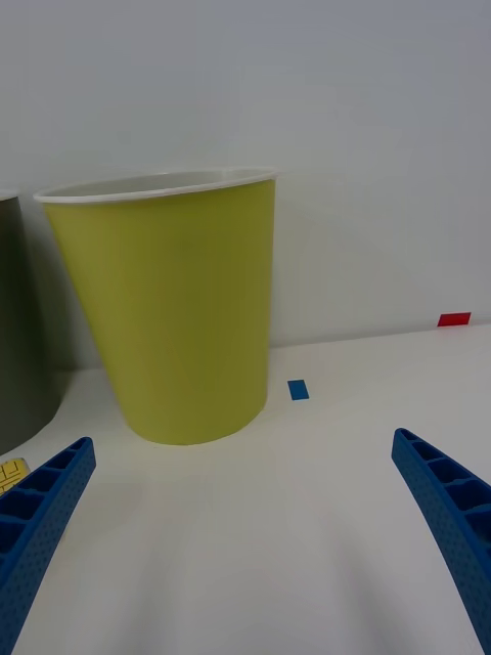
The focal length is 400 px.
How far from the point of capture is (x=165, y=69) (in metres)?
0.39

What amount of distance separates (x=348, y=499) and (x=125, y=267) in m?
0.24

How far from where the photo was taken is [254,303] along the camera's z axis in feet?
1.11

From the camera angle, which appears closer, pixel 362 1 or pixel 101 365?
pixel 362 1

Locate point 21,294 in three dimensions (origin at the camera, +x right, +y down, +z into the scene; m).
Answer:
(-0.208, -0.032, 0.373)

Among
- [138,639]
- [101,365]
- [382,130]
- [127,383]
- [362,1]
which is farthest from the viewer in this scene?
[101,365]

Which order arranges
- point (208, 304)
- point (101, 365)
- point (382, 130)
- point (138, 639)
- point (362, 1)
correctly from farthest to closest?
point (101, 365) > point (382, 130) > point (362, 1) > point (208, 304) > point (138, 639)

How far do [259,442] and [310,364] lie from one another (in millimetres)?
149

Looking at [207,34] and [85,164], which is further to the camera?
[85,164]

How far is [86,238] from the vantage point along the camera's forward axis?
0.898 feet

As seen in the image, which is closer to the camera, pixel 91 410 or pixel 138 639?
pixel 138 639

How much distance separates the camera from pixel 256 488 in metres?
0.32

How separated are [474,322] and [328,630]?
461mm

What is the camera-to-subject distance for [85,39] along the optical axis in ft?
1.23

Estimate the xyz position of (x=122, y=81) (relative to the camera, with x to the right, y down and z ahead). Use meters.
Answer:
(-0.120, -0.244, 0.392)

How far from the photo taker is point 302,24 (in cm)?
38.2

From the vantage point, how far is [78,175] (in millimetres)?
429

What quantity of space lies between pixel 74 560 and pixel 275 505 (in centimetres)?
14.8

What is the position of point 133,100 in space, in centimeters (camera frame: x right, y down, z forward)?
(-11.1, -22.9, 40.0)

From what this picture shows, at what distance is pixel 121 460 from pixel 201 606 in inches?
6.21

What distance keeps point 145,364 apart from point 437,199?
1.264 ft

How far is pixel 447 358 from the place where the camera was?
47.9 cm

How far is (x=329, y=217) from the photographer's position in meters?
0.47
